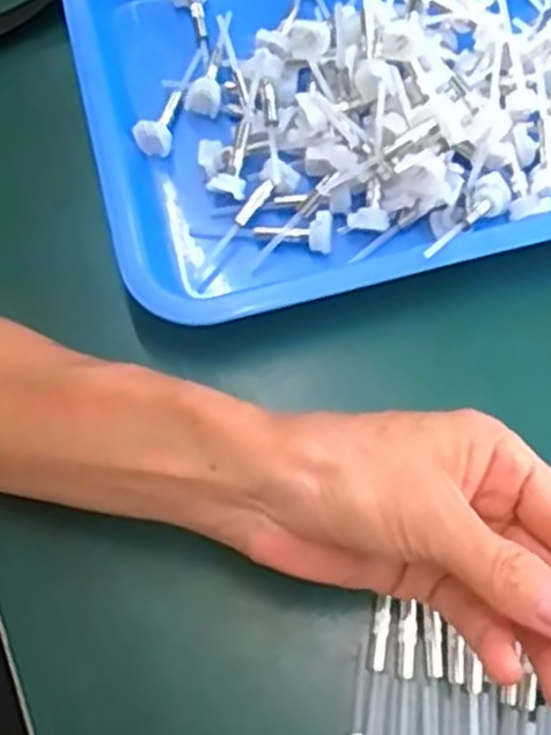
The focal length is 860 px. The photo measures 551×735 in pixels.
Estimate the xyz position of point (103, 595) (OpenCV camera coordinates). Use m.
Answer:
(-0.066, 0.087, 0.332)

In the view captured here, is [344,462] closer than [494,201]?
Yes

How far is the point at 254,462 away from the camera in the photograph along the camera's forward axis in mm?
269

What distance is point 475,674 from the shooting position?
0.318m

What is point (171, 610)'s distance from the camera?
13.04 inches

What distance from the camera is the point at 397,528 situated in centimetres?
25.7

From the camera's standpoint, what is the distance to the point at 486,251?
0.360 meters

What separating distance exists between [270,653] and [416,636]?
55 millimetres

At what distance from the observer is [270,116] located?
393 mm

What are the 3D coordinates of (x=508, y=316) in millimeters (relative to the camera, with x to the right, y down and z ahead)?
(102, -22, 372)

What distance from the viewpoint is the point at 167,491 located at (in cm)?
28.9

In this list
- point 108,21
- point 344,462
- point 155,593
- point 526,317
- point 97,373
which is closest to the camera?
point 344,462

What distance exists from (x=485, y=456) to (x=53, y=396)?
14.9cm

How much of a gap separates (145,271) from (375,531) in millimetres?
156

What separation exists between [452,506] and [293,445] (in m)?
0.051

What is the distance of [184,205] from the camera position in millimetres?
400

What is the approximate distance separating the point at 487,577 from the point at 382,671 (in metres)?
0.085

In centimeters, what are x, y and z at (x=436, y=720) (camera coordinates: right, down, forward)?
(5.9, 12.8, 31.3)

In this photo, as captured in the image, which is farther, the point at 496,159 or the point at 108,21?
the point at 108,21

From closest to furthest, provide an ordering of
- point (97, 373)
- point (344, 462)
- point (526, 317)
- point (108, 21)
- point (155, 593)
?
point (344, 462) → point (97, 373) → point (155, 593) → point (526, 317) → point (108, 21)

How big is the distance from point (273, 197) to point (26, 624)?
209mm

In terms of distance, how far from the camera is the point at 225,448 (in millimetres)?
278

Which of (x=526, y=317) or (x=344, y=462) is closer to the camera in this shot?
(x=344, y=462)
